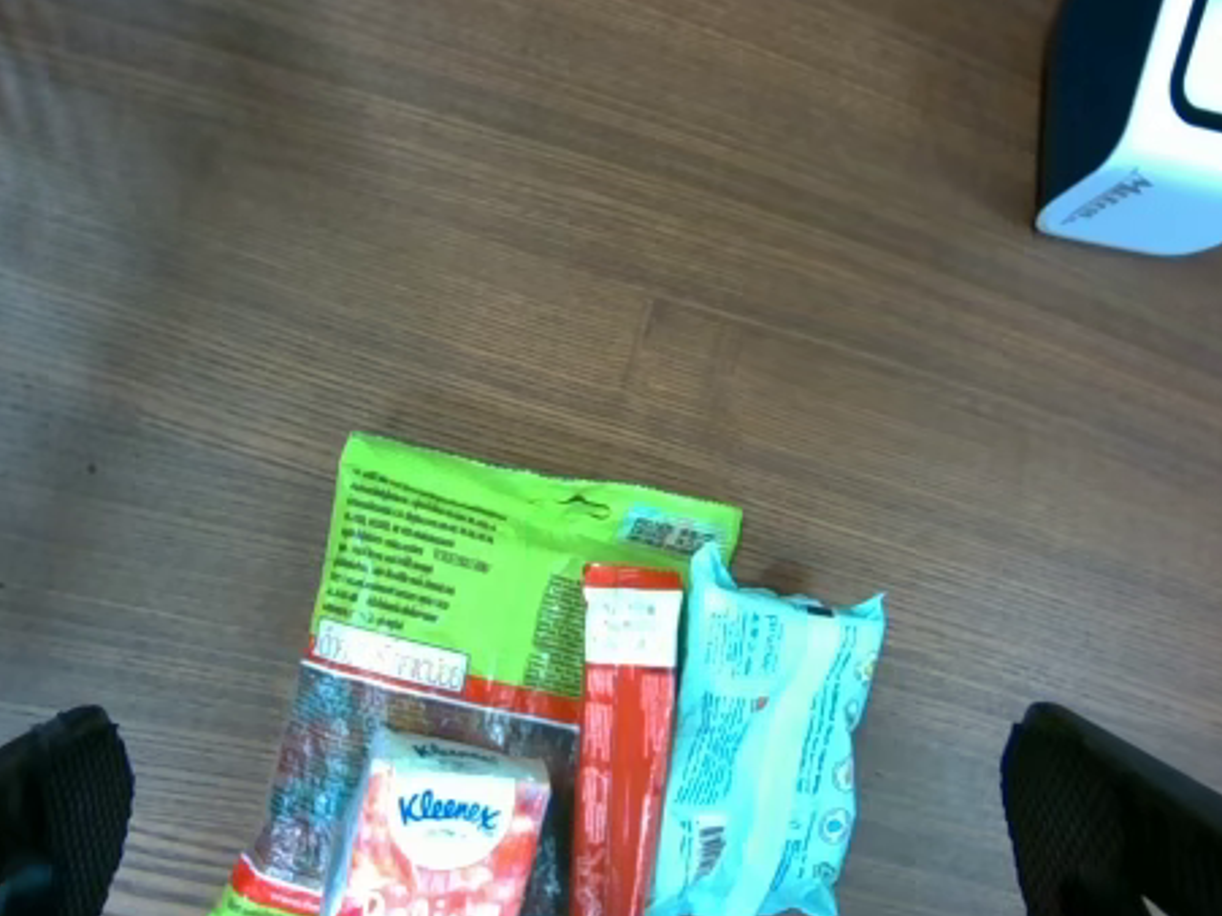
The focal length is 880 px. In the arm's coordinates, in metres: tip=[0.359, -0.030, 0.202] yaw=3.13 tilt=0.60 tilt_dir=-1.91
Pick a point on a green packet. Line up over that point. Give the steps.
Green packet: at (464, 537)
Going straight down, the gripper lands at: (439, 612)
Offset right in the picture ≈ 0.008 m
Offset up in the picture ≈ 0.023 m
Picture right, in the arm's axes = (cos(yaw), sin(yaw)) = (cos(3.13), sin(3.13)) = (-1.000, 0.012)
Picture up, in the arm's axes = (-sin(yaw), cos(yaw)) = (-0.012, -1.000)
Move = offset right * picture right + offset up * picture up = 0.008 * (-1.000, 0.012) + 0.023 * (-0.012, -1.000) = (-0.008, -0.023) m
Goal = tip + move = (0.359, -0.030) + (-0.008, -0.023) = (0.351, -0.053) m
Distance to move = sqrt((-0.008)^2 + (-0.023)^2) = 0.024 m
Lined up before moving (within 0.02 m)? 0.024 >= 0.02, so no
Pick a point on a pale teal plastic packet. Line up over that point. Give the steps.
Pale teal plastic packet: at (781, 654)
Going straight down, the gripper lands at: (439, 612)
Offset right in the picture ≈ 0.110 m
Offset up in the picture ≈ -0.014 m
Picture right, in the arm's axes = (cos(yaw), sin(yaw)) = (cos(3.13), sin(3.13)) = (-1.000, 0.012)
Picture up, in the arm's axes = (-sin(yaw), cos(yaw)) = (-0.012, -1.000)
Move = offset right * picture right + offset up * picture up = 0.110 * (-1.000, 0.012) + (-0.014) * (-0.012, -1.000) = (-0.110, 0.015) m
Goal = tip + move = (0.359, -0.030) + (-0.110, 0.015) = (0.249, -0.015) m
Distance to move = sqrt((-0.110)^2 + 0.015^2) = 0.111 m
Lined up before moving (within 0.02 m)? 0.111 >= 0.02, so no
